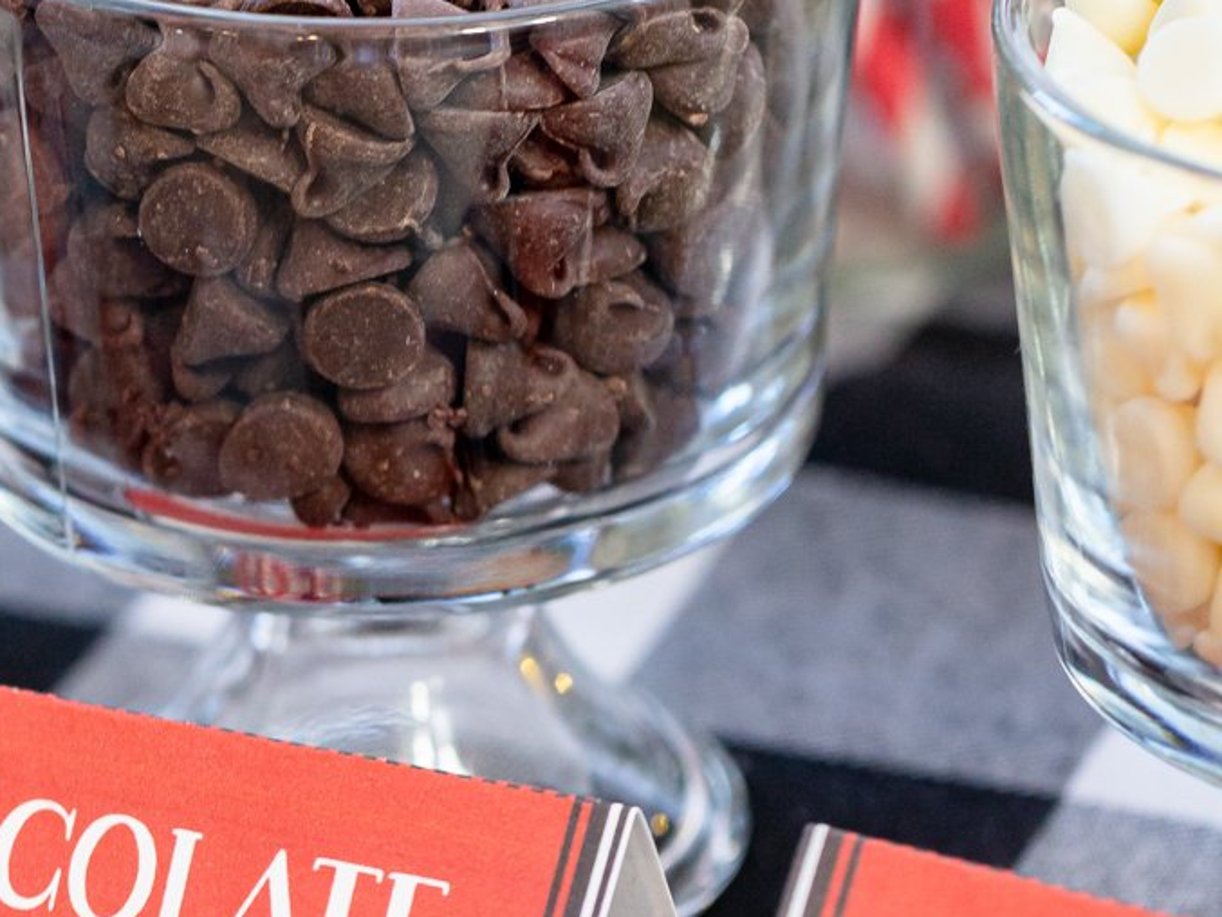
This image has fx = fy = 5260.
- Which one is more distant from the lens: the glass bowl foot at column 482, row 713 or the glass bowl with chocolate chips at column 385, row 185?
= glass bowl foot
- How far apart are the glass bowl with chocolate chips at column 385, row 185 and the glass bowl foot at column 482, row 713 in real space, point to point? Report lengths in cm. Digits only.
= 9.7
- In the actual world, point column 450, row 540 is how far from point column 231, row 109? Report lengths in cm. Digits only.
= 4.8
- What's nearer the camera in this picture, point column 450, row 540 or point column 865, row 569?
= point column 450, row 540
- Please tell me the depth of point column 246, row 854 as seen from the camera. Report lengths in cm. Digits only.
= 47.2
